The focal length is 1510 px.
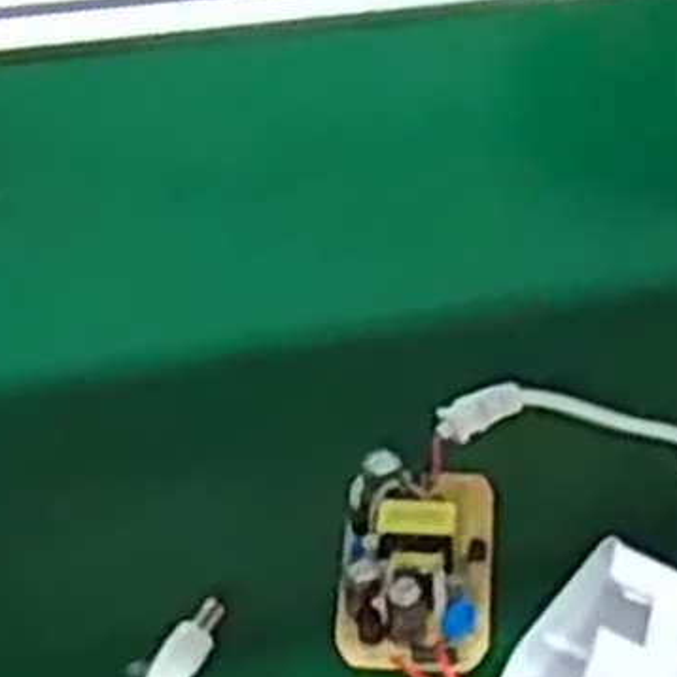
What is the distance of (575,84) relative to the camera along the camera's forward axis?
1.013m

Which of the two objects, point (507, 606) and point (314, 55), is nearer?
point (507, 606)

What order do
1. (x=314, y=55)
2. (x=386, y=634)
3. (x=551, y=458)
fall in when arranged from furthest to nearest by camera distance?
(x=314, y=55) → (x=551, y=458) → (x=386, y=634)

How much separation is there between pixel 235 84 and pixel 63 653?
0.582 meters

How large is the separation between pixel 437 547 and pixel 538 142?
0.691 m

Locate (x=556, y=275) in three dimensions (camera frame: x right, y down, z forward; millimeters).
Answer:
(151, -43, 1055)

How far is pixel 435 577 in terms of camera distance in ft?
1.231

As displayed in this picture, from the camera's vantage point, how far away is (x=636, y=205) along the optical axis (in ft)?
3.368

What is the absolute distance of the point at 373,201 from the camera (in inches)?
41.90

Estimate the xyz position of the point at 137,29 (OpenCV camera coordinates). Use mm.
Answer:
(-74, -114, 570)

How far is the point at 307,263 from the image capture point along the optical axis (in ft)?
3.523

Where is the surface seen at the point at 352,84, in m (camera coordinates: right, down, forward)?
(0.010, -0.171, 1.039)

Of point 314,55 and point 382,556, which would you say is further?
point 314,55

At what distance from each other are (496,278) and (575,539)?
66.9cm

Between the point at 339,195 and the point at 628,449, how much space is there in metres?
0.669

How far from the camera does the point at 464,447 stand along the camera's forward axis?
0.404 meters

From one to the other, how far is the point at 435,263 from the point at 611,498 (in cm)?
66.7

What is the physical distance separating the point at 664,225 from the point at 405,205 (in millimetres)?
177

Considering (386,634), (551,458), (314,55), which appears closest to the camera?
(386,634)

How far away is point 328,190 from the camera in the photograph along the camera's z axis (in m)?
1.061

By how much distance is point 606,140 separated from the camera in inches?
40.15

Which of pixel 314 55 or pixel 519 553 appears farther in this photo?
pixel 314 55

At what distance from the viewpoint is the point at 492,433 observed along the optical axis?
16.03 inches
